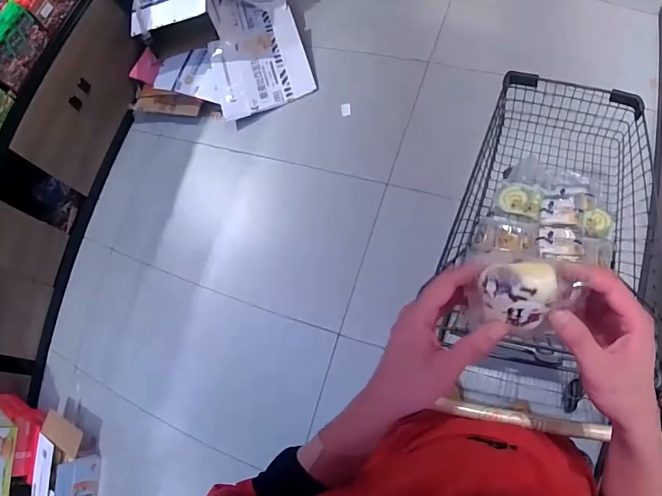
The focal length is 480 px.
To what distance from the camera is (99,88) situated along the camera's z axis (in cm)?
207.1

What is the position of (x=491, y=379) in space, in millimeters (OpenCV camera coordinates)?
(532, 458, 1510)

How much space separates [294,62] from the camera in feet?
6.822

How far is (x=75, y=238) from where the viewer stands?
7.100ft

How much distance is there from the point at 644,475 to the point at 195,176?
6.676ft

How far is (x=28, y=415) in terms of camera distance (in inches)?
70.54

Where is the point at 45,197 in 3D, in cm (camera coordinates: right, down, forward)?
(-153.2, -22.8, 216.6)

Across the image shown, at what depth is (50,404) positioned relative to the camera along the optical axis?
196.0 centimetres

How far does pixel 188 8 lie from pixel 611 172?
77.81 inches

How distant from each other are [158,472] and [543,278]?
6.197ft

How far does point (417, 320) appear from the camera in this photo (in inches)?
14.77

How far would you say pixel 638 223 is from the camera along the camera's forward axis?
92.9cm

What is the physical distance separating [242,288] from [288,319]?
24.0 centimetres

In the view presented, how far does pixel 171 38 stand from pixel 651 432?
2.354 m

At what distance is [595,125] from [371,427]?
1089mm

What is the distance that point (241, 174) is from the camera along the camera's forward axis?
2.013m

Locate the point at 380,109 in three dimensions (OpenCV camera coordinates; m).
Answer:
(0.203, -0.589, 1.955)

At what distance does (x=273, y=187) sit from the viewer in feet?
6.429
